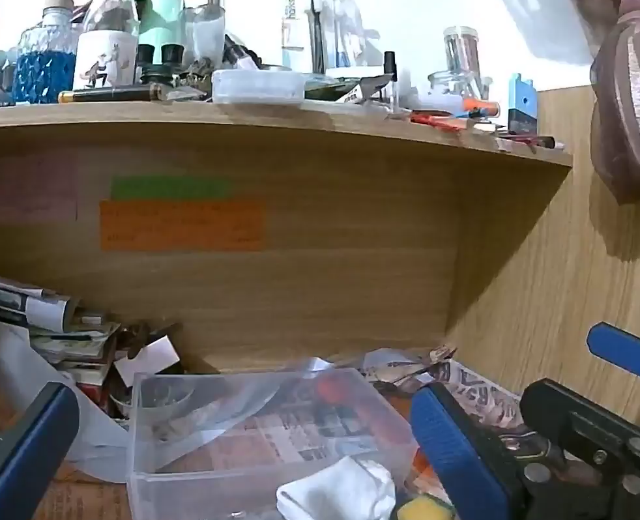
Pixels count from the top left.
Q: Figure out whether pixel (55, 18) or pixel (24, 12) is nearer the camera. Reply in plain English.
A: Pixel (55, 18) is nearer the lens.
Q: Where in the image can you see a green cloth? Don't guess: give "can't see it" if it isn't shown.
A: can't see it
Q: How far from the white cloth located at (340, 496) is pixel (361, 476)? Reply in plain English. Don't guess: give "can't see it" if it isn't shown.
A: ~0.8 inches
Q: From the viewpoint of this shot, is pixel (277, 365) under 30 inches away? True or false?
A: true
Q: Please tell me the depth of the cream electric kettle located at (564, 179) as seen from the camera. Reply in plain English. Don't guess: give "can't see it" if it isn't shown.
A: can't see it
Q: Find a cluttered wooden shelf. Give the pixel, then the depth in inches. Don't guess: give "can't see it" if it isn't shown.
A: (179, 118), 9.7 inches
